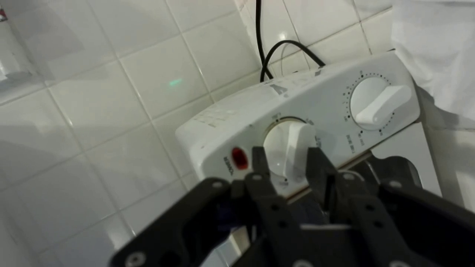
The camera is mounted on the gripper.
* **the white paper towel @ (432, 37) camera depth:** 18.9 centimetres.
* **estimated width of the top knob @ (378, 97):** 3.7 centimetres.
* **true distance the red light @ (239, 158) to the top knob @ (378, 97):** 11.0 centimetres.
* **depth of the top knob @ (378, 97):** 19.6 centimetres.
